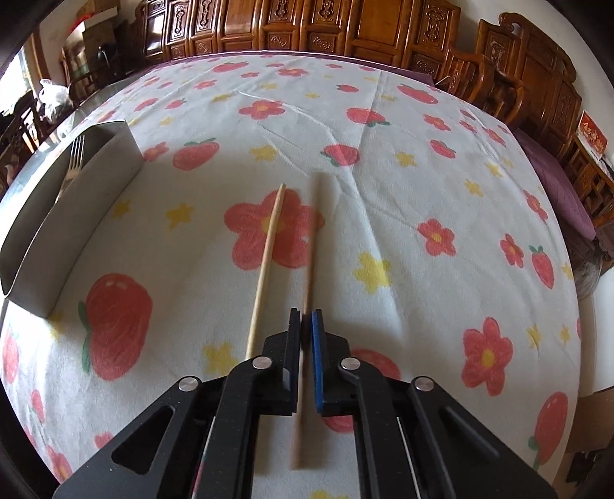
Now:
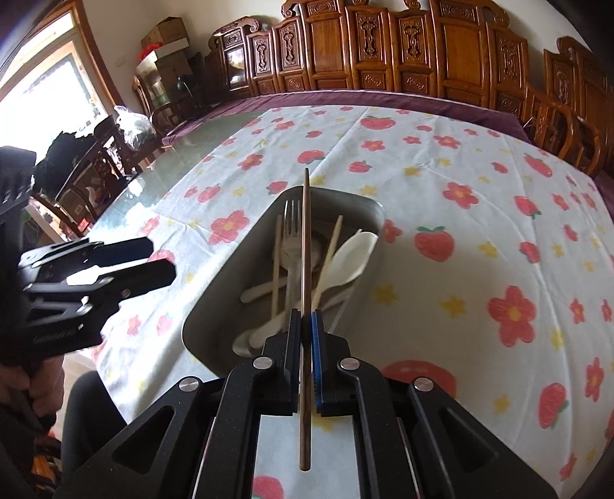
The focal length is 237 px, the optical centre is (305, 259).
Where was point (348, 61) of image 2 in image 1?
[257, 23]
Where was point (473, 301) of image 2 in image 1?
[207, 207]
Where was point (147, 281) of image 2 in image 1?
moved
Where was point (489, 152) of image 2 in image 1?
[344, 79]
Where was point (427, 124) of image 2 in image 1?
[282, 62]
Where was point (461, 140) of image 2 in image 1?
[312, 71]
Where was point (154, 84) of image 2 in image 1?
[78, 54]
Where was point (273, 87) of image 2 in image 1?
[184, 52]
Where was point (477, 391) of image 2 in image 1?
[179, 328]
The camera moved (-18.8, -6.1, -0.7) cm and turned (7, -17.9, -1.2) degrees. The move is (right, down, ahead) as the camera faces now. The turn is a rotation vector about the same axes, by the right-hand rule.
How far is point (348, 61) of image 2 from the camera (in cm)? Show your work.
Same point in image 1: (257, 23)
Lens distortion: too large to triangulate
Estimated depth ≈ 89.5 cm
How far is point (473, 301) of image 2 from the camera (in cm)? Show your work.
Same point in image 1: (207, 207)
Lens distortion: too large to triangulate
Estimated depth ≈ 19.2 cm
